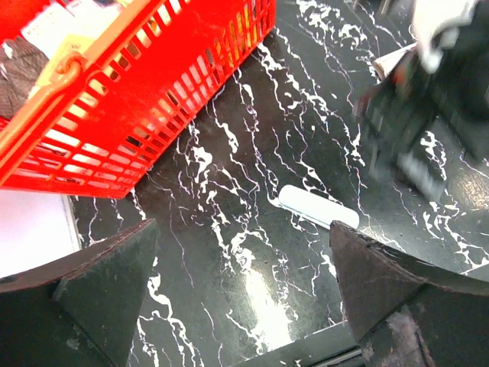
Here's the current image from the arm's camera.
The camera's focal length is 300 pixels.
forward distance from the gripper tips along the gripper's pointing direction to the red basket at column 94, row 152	6.6 in
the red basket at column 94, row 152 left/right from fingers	left by 6.8 in
